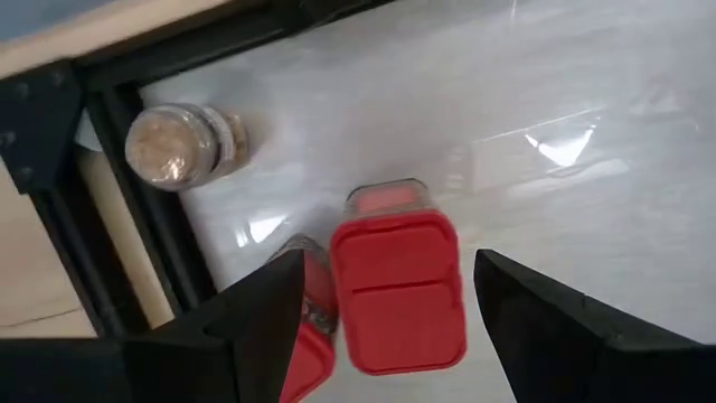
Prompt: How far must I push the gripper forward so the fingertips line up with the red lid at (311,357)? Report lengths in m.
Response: Roughly 0.018 m ahead of the tips.

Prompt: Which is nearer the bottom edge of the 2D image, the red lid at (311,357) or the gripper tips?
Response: The red lid at (311,357) is closer to the bottom edge than the gripper tips.

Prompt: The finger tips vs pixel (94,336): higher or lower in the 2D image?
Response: The finger tips are higher in the 2D image.

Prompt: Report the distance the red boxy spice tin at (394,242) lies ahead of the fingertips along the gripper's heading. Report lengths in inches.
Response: 1.0 in more.

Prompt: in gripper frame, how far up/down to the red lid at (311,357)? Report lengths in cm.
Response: Move 5.1 cm down.

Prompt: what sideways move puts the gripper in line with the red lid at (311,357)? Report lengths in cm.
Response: 3.0 cm left or so.

